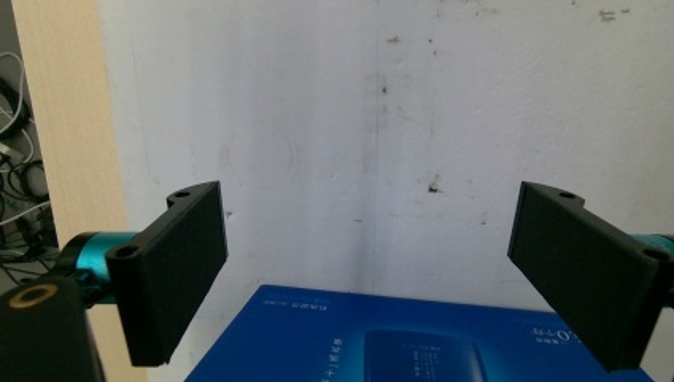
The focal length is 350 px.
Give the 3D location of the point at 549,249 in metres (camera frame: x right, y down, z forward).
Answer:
(0.056, 0.016, 0.090)

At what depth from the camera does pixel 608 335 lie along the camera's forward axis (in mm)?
72

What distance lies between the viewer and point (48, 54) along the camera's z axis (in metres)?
0.282

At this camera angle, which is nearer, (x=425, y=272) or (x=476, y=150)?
(x=476, y=150)

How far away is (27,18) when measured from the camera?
0.915 feet

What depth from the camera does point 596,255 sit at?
0.074 metres

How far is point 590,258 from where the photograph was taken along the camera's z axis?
7.6 cm

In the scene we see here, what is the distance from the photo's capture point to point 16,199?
1078 mm

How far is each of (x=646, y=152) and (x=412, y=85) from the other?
0.500 feet

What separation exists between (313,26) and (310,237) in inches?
5.86

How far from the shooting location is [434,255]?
0.249m

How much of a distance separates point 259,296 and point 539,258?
0.675ft

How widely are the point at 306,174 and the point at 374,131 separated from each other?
0.058m

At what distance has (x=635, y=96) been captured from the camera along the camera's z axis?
0.210 meters

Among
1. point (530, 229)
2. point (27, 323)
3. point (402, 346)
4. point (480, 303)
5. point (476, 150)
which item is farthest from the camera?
point (480, 303)

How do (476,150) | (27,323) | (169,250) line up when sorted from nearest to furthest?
1. (27,323)
2. (169,250)
3. (476,150)

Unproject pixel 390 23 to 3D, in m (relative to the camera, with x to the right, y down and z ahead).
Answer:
(0.035, -0.108, 0.221)

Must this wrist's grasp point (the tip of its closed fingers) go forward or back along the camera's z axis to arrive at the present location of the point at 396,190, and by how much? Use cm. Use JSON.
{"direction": "forward", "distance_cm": 13.1}

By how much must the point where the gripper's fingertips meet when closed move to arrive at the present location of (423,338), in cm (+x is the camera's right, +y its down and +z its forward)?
(4.4, 8.5, 9.9)

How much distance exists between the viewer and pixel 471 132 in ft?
0.748

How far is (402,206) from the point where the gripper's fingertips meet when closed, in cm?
13.8

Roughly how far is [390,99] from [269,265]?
0.154 metres

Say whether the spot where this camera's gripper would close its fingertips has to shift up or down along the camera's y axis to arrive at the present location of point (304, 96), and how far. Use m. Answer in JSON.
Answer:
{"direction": "up", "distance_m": 0.072}

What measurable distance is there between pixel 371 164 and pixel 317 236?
6.8cm

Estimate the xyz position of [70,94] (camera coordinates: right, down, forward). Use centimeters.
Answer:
(-22.2, -8.0, 28.5)

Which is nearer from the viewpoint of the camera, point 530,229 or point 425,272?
point 530,229

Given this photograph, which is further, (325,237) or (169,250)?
(325,237)
